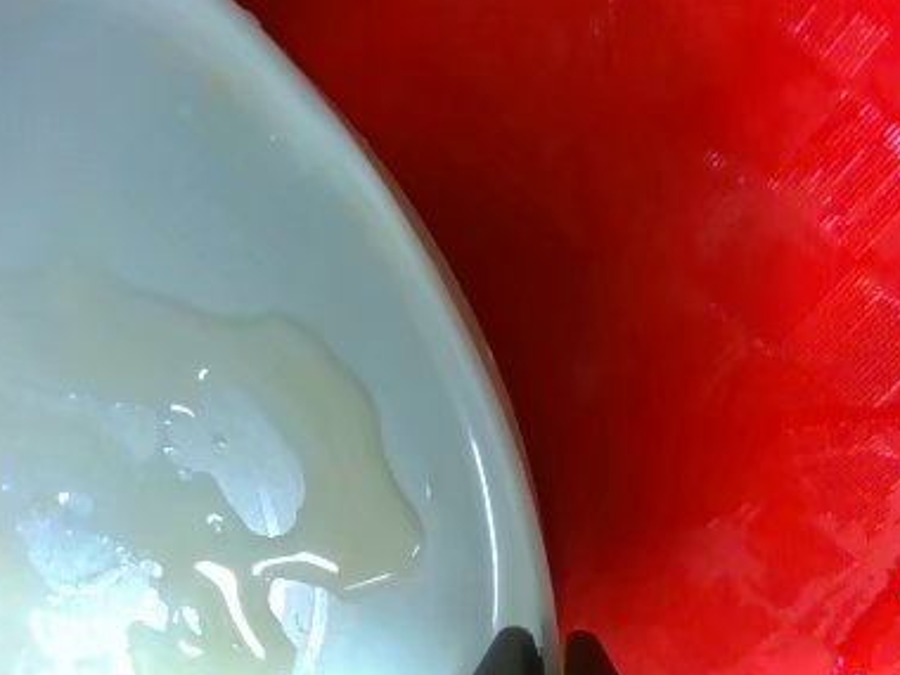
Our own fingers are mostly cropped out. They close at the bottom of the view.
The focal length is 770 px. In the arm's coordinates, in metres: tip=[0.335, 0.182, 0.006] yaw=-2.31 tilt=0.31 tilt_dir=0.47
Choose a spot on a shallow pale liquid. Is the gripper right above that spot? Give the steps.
Shallow pale liquid: at (95, 491)
Where the gripper would land: (567, 616)
Offset right in the picture: about -0.077 m
Offset up in the picture: about 0.009 m
Picture right, in the arm's axes = (cos(yaw), sin(yaw)) = (cos(-2.31), sin(-2.31)) = (-0.674, -0.739)
Picture up, in the arm's axes = (-sin(yaw), cos(yaw)) = (0.739, -0.674)
Move = offset right * picture right + offset up * picture up = -0.077 * (-0.674, -0.739) + 0.009 * (0.739, -0.674) = (0.059, 0.051) m
Target = tip + move = (0.335, 0.182) + (0.059, 0.051) = (0.394, 0.233) m
Length of the move = sqrt(0.059^2 + 0.051^2) = 0.078 m
Lined up (within 0.02 m)? 0.078 >= 0.02, so no
